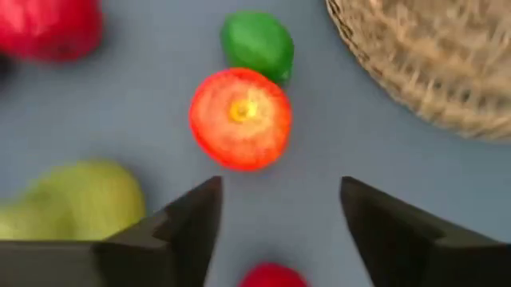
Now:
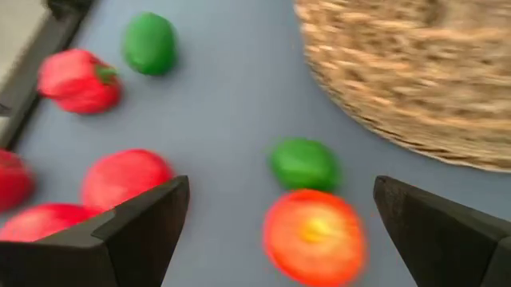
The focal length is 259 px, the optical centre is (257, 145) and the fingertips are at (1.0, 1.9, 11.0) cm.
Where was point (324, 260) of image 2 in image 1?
[242, 143]
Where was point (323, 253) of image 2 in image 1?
[244, 135]
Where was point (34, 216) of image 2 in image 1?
out of view
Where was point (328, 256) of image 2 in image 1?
[248, 139]
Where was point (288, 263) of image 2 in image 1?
[205, 137]
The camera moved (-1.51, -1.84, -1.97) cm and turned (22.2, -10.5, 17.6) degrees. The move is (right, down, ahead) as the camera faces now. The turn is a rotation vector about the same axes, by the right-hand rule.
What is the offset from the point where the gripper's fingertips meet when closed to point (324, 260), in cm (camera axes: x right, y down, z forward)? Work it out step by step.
Match in image 1: (242, 143)
Lens distortion: small
With the camera's turn undone = (242, 143) rotated by (-22.2, 10.5, -17.6) degrees = (307, 245)
Disparity in x = 307 - 324 = -17 px
Pixels from centre = 307 - 257 = 50 px
Depth = (focal length · move right - pixels from centre · move ahead) / disparity = (259 · (-1.51) - 50 · (-1.97)) / (-17) = (-391.09 - (-98.5)) / (-17) = -292.59 / (-17) = 17.2 cm
Right of the camera = (x - centre x) · depth / focal length = (324 - 257) · 17.2 / 259 = 4.4 cm
Down from the camera = (y - centre y) · depth / focal length = (260 - 145) · 17.2 / 259 = 7.6 cm
From the fingertips = (right, down, depth) - fingertips = (4.4, 7.6, 17.2) - (1.0, 1.9, 11.0) = (3.4, 5.7, 6.2) cm
If I closed now, would that point be between the fingertips? no
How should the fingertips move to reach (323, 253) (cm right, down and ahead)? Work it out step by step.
Match in image 1: (244, 135)
Lens distortion: small
With the camera's turn undone = (244, 135) rotated by (-22.2, 10.5, -17.6) degrees = (306, 235)
Disparity in y = 235 - 253 = -18 px
Pixels from centre = 235 - 145 = 90 px
Depth = (focal length · move down - pixels from centre · move ahead) / disparity = (259 · (-1.84) - 90 · (-1.97)) / (-18) = (-476.56 - (-177.3)) / (-18) = -299.26 / (-18) = 16.6 cm
Right of the camera = (x - centre x) · depth / focal length = (323 - 257) · 16.6 / 259 = 4.2 cm
Down from the camera = (y - centre y) · depth / focal length = (253 - 145) · 16.6 / 259 = 6.9 cm
From the fingertips = (right, down, depth) - fingertips = (4.2, 6.9, 16.6) - (1.0, 1.9, 11.0) = (3.2, 5.0, 5.6) cm
If I closed now, would that point be between the fingertips? no
